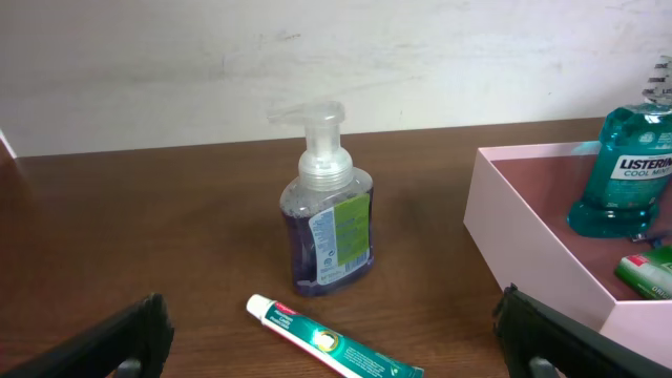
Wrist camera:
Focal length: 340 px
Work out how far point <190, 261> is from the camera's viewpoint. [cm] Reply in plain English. Point <190, 261> has a depth from the camera of 35.5 cm.
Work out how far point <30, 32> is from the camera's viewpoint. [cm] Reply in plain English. Point <30, 32> has a depth from the camera of 50.4 cm.
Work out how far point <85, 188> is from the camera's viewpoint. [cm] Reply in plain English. Point <85, 188> has a depth from the camera of 49.5 cm.
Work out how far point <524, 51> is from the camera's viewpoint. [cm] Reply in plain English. Point <524, 51> has a depth from the camera of 55.9 cm.
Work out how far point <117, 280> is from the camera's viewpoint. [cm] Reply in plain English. Point <117, 280> has a depth from the camera of 33.6 cm.
